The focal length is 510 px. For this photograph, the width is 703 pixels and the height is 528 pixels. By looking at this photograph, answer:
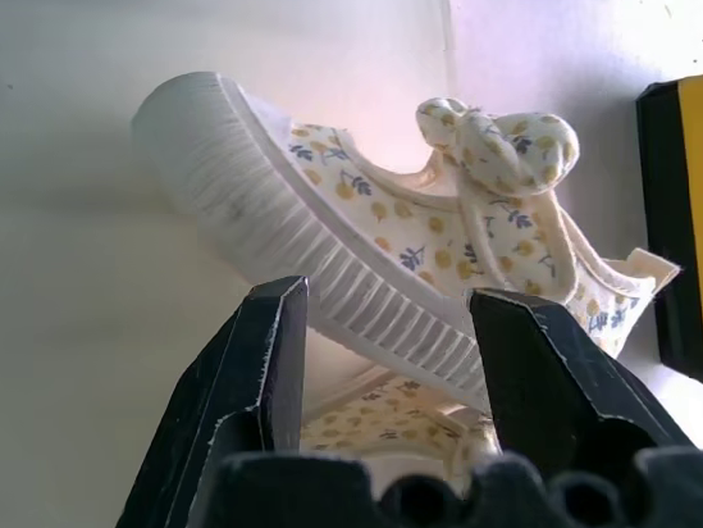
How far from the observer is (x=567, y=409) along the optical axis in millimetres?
66

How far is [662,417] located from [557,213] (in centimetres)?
9.1

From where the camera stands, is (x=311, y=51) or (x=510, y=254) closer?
(x=510, y=254)

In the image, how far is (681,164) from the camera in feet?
0.998

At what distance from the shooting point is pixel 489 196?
142 mm

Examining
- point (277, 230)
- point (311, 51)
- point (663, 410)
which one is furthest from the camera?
point (311, 51)

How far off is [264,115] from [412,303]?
61mm

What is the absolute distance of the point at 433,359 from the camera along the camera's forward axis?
136 mm

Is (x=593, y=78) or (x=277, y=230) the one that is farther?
(x=593, y=78)

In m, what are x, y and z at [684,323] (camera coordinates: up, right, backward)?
(-0.038, 0.213, -0.317)

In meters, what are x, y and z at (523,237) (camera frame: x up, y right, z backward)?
(0.007, 0.048, -0.141)

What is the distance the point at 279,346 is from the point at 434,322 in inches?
2.65

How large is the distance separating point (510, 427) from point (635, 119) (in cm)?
33.3

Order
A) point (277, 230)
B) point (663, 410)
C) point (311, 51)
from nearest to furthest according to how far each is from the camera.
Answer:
point (663, 410), point (277, 230), point (311, 51)

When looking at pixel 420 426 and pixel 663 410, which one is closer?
pixel 663 410

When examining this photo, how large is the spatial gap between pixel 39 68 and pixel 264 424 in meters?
0.137

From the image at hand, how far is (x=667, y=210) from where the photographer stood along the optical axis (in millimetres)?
313

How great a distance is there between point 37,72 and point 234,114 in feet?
0.215

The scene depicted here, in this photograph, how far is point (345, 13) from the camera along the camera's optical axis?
202 millimetres

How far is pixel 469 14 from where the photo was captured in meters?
0.246

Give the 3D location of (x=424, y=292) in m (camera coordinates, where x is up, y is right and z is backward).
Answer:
(-0.007, 0.019, -0.129)

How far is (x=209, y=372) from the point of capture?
0.222 feet

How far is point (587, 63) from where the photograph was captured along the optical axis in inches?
12.45
